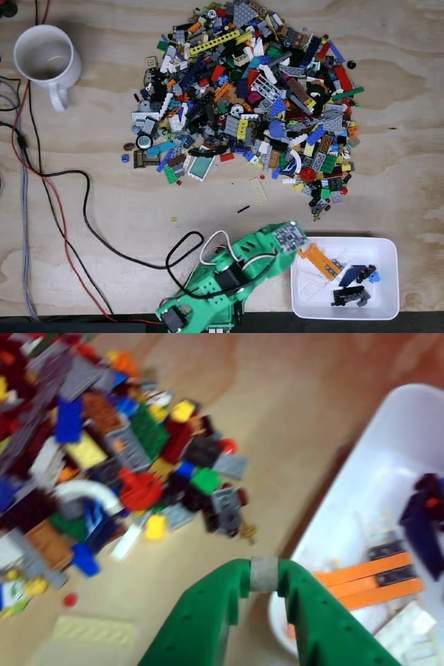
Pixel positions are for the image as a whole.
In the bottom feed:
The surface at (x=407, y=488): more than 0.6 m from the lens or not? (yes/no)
no

